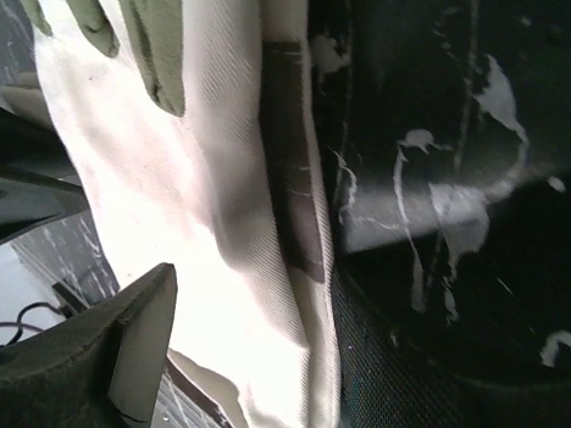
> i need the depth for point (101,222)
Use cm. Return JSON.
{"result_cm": 21.8}
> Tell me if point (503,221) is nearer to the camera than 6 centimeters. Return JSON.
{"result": false}
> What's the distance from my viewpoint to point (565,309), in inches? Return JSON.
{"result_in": 4.0}
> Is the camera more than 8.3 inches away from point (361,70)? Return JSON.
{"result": false}
